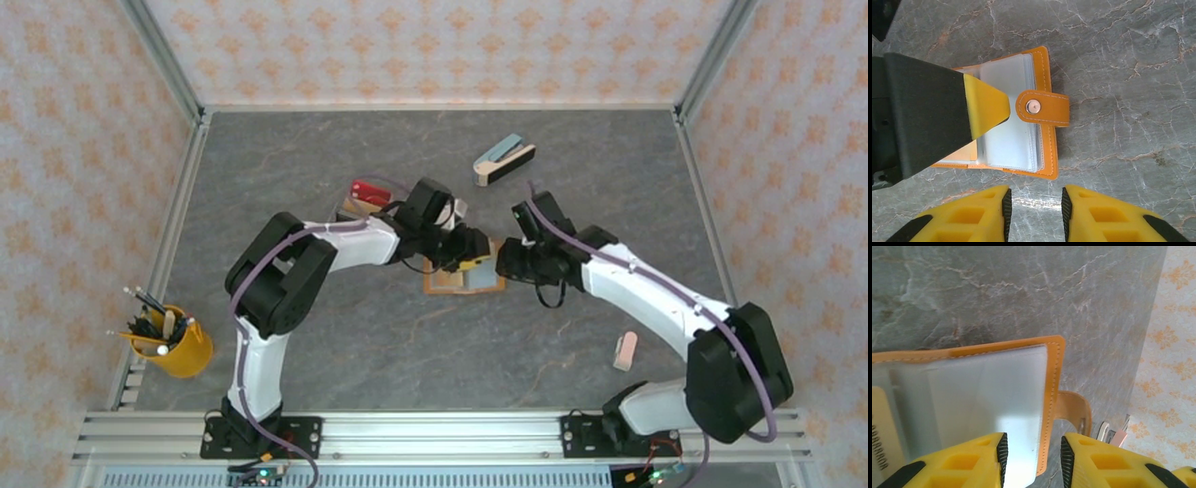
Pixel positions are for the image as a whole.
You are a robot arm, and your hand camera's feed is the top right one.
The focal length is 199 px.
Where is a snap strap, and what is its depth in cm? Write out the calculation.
Position in the image: (1044, 107)
Edge pixels: (1040, 123), (1046, 91)
Size in pixels = sqrt((1046 - 1040)^2 + (123 - 91)^2) = 33 px
Physical size ≈ 2.3 cm
Depth = focal length * physical size / size in pixels = 199 * 2.3 / 33 = 13.9 cm
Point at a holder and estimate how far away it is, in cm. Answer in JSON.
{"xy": [1046, 156], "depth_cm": 15.6}
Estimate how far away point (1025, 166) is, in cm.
16.0
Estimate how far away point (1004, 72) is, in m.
0.163
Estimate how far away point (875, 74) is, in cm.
9.1
